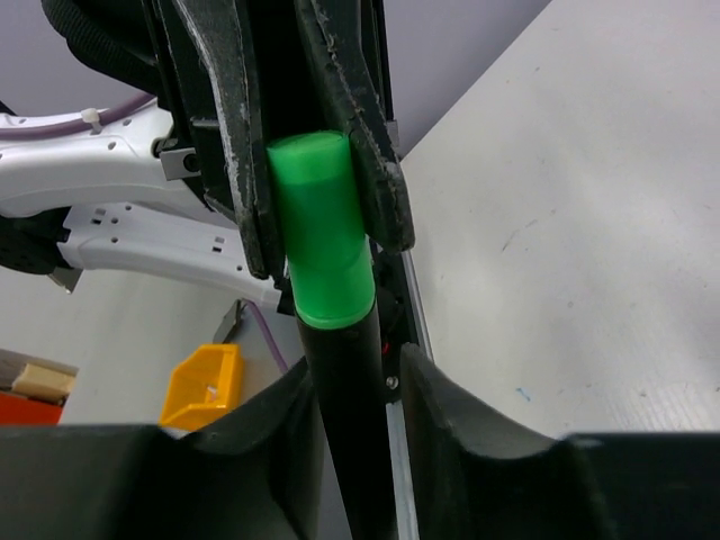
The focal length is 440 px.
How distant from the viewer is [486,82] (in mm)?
554

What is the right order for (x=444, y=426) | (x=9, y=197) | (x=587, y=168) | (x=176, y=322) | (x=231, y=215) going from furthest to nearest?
(x=176, y=322) > (x=587, y=168) > (x=9, y=197) > (x=231, y=215) > (x=444, y=426)

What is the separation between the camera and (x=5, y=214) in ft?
1.090

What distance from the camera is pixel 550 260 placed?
378 mm

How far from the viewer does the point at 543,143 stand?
0.435 meters

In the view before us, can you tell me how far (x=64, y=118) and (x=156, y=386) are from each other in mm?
1556

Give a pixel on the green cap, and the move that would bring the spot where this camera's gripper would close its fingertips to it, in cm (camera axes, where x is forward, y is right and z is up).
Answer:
(322, 230), offset (-7.5, -0.6, 2.6)

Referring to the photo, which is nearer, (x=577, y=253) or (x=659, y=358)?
(x=659, y=358)

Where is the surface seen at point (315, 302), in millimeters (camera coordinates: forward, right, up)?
(81, -10, -5)

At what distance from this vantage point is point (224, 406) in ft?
2.393

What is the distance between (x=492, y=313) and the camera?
408 mm

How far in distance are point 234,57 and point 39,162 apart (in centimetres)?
28.4

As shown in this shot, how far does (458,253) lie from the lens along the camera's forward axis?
0.477 meters

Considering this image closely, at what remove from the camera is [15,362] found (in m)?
1.918

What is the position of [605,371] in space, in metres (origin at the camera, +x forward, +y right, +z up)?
(0.306, 0.165, -0.066)

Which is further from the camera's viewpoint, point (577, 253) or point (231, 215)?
point (577, 253)

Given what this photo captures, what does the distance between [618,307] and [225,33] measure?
317 millimetres

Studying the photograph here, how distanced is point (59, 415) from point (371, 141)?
95.33 inches
